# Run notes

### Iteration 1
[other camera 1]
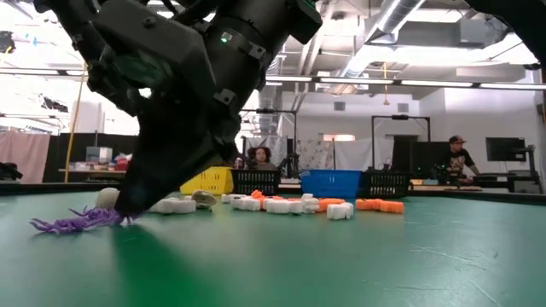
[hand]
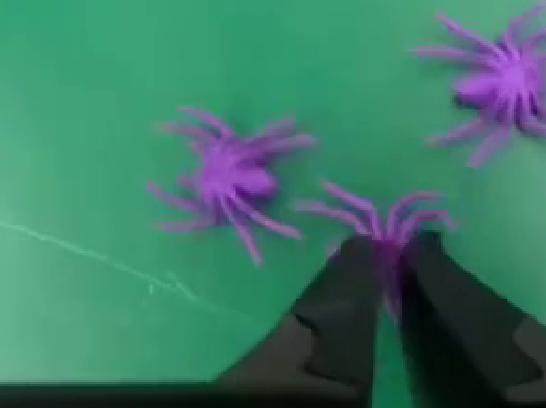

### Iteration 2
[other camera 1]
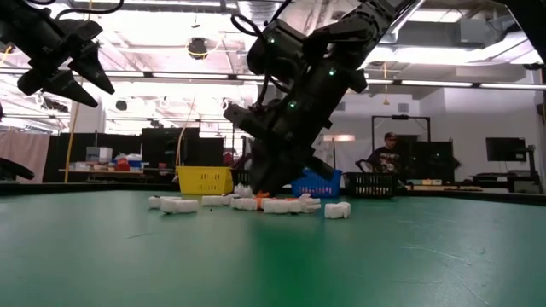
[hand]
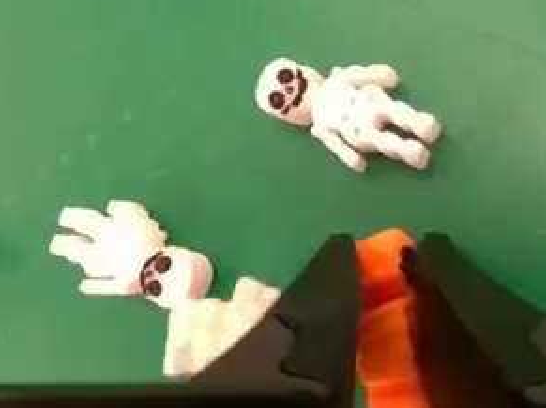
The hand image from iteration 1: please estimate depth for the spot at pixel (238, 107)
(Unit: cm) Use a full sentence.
The estimated depth of the spot at pixel (238, 107) from the camera is 10.6 cm.
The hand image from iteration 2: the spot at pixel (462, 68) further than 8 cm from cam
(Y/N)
Y

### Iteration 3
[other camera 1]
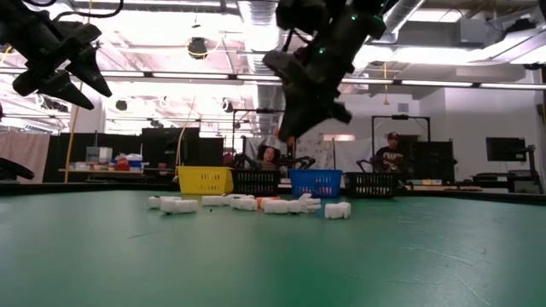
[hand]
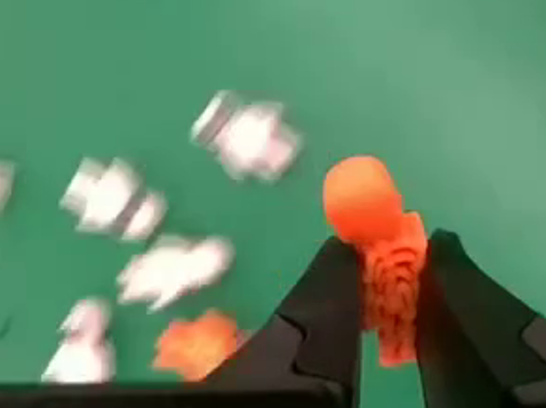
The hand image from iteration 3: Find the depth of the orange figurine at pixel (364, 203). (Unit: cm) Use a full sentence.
The estimated depth of the orange figurine at pixel (364, 203) from the camera is 9.5 cm.
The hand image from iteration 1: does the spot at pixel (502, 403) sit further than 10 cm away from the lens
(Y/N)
N
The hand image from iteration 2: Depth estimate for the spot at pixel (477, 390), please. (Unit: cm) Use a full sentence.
The spot at pixel (477, 390) has a depth from the camera of 7.2 cm.
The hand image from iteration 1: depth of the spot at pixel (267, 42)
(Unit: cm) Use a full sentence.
In camera coordinates, the spot at pixel (267, 42) has a depth of 10.6 cm.
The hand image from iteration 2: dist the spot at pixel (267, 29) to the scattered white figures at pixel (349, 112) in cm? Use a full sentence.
The 3D distance between the spot at pixel (267, 29) and the scattered white figures at pixel (349, 112) comes to 3.0 cm.
